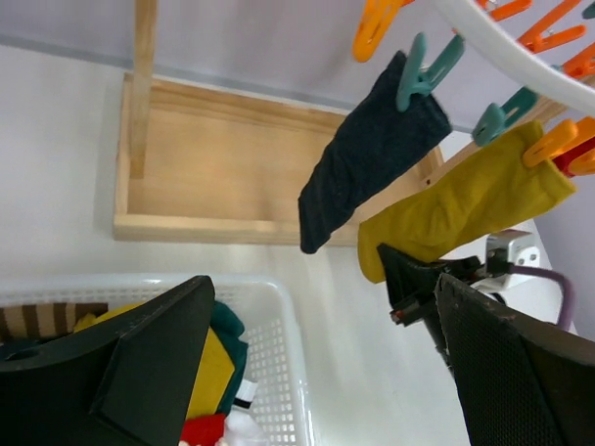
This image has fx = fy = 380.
Q: Is it a move to the right to line the TCP up with the thin dark navy sock at (379, 141)?
A: Yes.
Q: In gripper-forward terms, how far away is the limp mustard yellow fabric sock at (490, 193) from the tips in cm? No need to be exact. Say it as you would aloud.
A: Sixteen centimetres.
Q: Advance the TCP 7.2 centimetres along its approach direction: would it remain short of the thin dark navy sock at (379, 141)?
A: Yes.
Q: Exercise: find the lateral displacement from the fingertips to the limp mustard yellow fabric sock at (490, 193). In cm, please. No need to be exact. Say it as you would aloud.
A: Right: fifteen centimetres.
